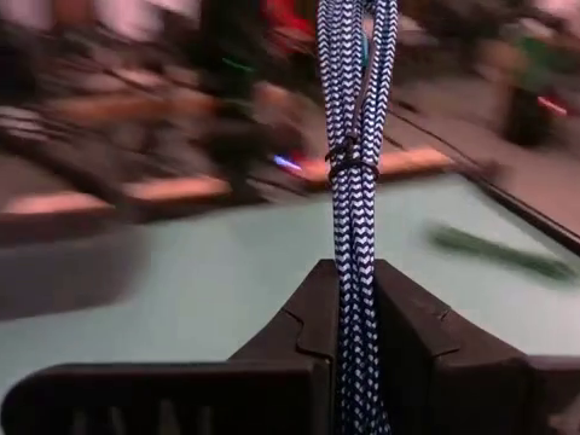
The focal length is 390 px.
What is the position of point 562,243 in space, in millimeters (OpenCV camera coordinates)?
(323, 31, 436)

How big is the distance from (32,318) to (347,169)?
1.338ft

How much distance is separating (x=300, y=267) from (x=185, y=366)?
39.3 cm

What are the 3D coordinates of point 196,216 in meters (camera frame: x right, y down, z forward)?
(-0.125, -0.001, 0.542)

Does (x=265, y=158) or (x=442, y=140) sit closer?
(x=265, y=158)

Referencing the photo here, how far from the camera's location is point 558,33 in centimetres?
272.0

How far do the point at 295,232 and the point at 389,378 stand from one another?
16.10 inches

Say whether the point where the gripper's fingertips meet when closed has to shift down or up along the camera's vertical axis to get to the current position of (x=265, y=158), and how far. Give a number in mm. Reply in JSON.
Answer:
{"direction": "up", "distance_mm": 100}

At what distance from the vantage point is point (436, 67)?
4.343 metres

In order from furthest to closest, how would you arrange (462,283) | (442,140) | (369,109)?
(442,140) → (462,283) → (369,109)

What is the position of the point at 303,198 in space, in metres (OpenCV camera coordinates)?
(0.021, -0.027, 0.562)

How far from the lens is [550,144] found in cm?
280.0

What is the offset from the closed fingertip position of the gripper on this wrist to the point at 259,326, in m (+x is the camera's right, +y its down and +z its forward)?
(-0.047, 0.081, 0.248)

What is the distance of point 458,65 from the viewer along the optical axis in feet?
14.083

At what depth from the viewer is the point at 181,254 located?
0.467 meters

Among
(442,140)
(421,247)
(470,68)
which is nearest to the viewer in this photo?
(421,247)

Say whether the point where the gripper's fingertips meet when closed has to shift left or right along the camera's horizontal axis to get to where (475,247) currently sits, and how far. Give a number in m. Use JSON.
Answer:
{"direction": "right", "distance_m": 0.193}

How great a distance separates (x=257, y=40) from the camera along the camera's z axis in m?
0.484

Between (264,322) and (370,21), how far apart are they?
0.985ft

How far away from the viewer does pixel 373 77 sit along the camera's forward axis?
101mm

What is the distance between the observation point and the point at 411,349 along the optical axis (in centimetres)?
6.7

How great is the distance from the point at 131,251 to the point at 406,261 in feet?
1.048

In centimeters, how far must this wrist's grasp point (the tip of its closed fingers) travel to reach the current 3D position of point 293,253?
34.3

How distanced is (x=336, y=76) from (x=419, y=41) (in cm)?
438.1

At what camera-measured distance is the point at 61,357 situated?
1.140 ft

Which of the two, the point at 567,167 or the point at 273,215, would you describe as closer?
the point at 273,215
